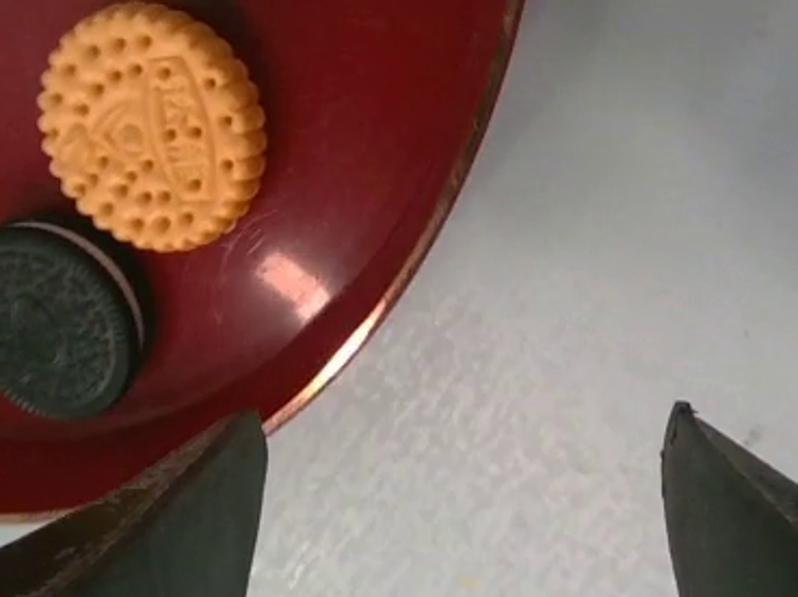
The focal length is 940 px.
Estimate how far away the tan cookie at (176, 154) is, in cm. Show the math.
Real size: about 4.7 cm
Opposite edges: (71, 31), (234, 222)
Size in the image = sqrt((234 - 71)^2 + (222 - 31)^2) = 251 px
Distance = focal length * real size / size in the image = 940 * 4.7 / 251 = 17.6 cm
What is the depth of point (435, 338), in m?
0.20
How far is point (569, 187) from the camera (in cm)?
17.7
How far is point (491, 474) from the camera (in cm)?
20.5
